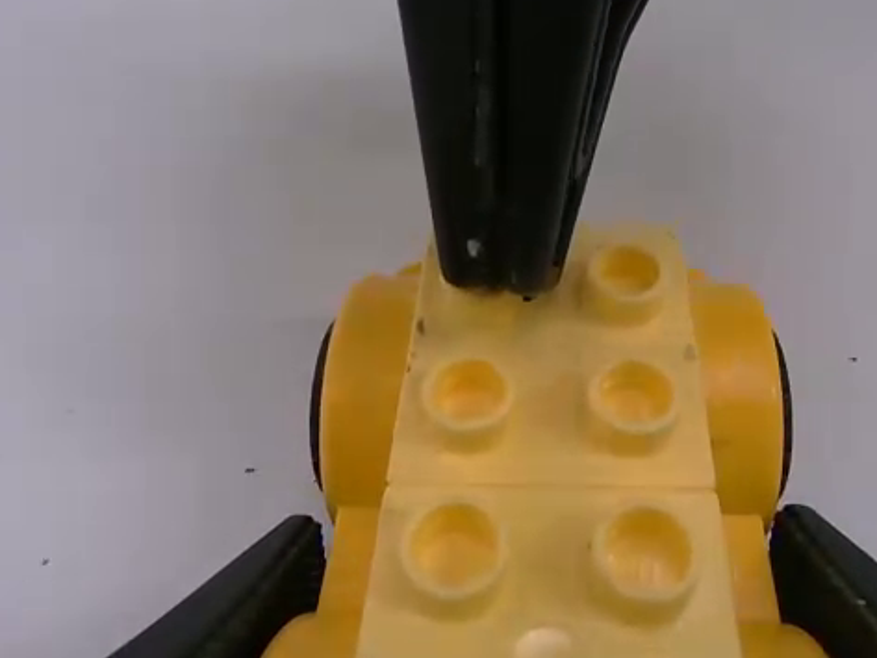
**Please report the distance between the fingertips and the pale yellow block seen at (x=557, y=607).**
3.2 cm.

